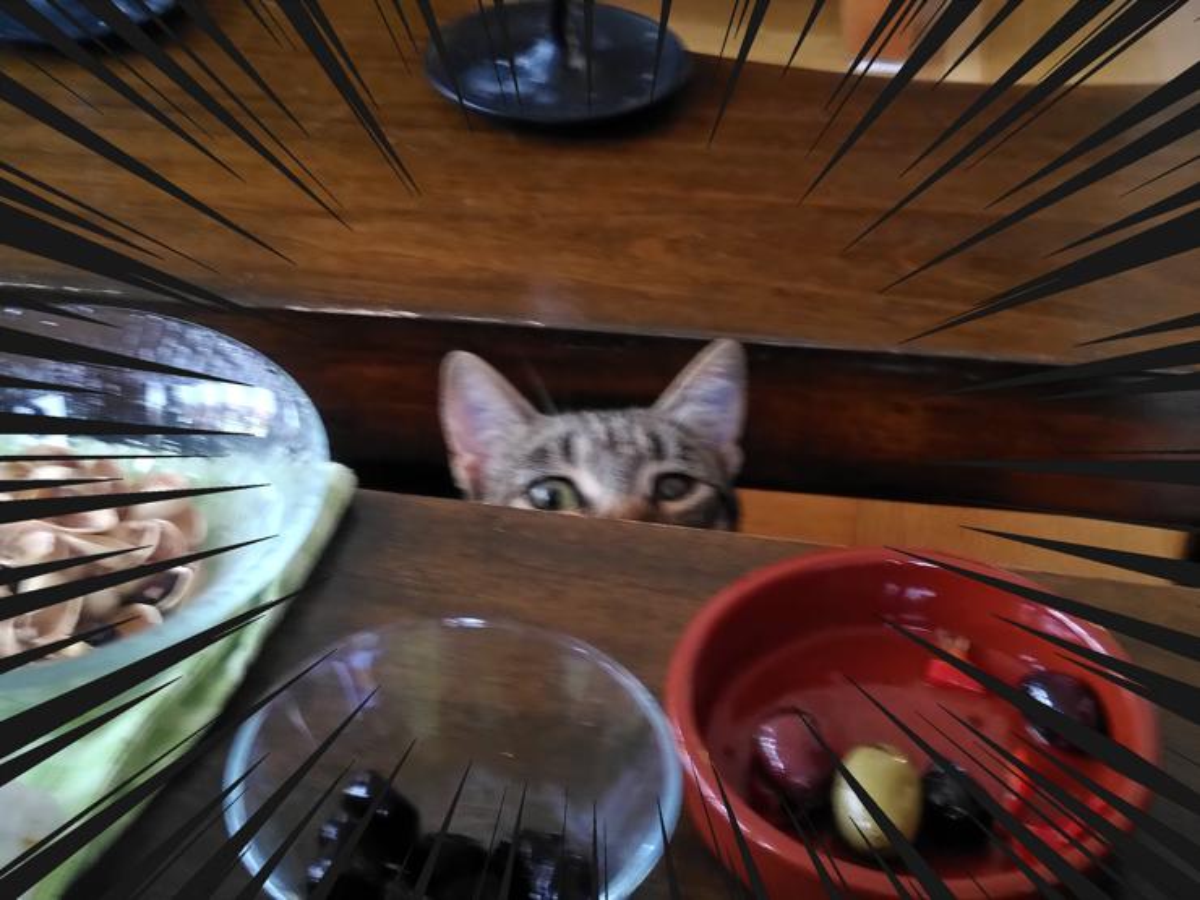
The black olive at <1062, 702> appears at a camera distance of 31 cm.
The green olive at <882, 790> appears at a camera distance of 30 cm.
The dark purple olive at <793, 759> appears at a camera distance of 31 cm.
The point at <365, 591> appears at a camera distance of 40 cm.
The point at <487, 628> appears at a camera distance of 37 cm.
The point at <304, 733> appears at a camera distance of 35 cm.
